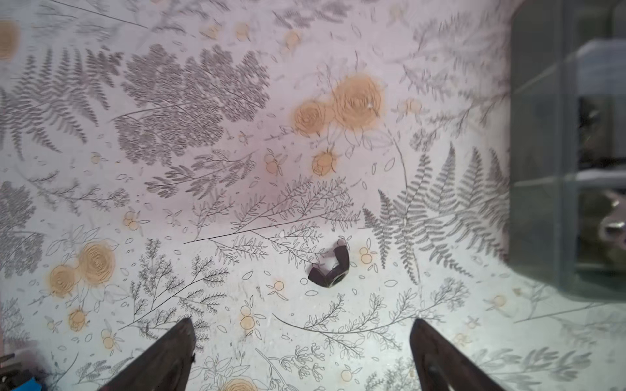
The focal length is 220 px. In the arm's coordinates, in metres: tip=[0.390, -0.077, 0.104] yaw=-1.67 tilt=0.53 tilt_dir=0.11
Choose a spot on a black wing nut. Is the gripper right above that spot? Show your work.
Black wing nut: pixel (340, 266)
Spot straight below the gripper: (315, 276)
Error right in the picture ≈ 0.020 m
Error up in the picture ≈ 0.009 m
Picture right, in the arm's axes = (cos(yaw), sin(yaw)) = (cos(-1.67), sin(-1.67)) = (-0.099, -0.995)
Picture up, in the arm's axes = (-sin(yaw), cos(yaw)) = (0.995, -0.099)
Move = error right × picture right + error up × picture up = 0.020 × (-0.099, -0.995) + 0.009 × (0.995, -0.099) = (0.007, -0.021) m
Goal = tip + move = (0.390, -0.077) + (0.007, -0.021) = (0.397, -0.098) m
Length of the move = √(0.007² + (-0.021)²) = 0.022 m
Lined up (within 0.02 m)? 0.022 ≥ 0.02, so no
